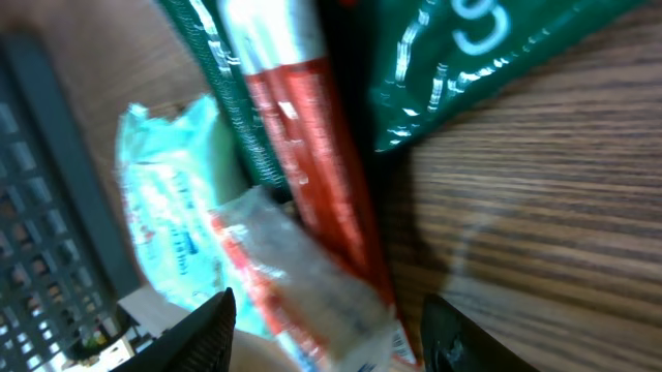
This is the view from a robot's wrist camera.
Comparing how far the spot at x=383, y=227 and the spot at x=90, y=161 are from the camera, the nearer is the spot at x=383, y=227.
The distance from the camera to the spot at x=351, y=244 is 10.3 cm.
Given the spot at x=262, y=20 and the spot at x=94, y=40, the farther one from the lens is the spot at x=94, y=40.
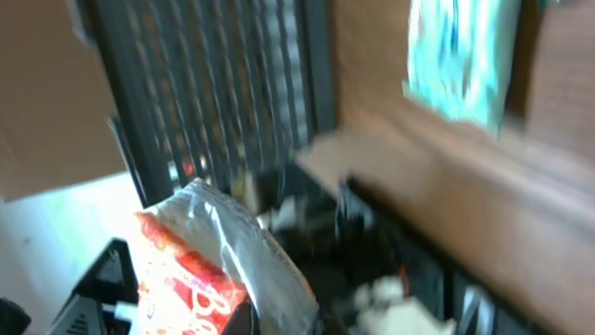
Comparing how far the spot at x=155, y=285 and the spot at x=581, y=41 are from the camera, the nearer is the spot at x=155, y=285.
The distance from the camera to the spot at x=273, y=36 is 50.7 cm.
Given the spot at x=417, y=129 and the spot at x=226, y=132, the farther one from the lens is the spot at x=226, y=132.
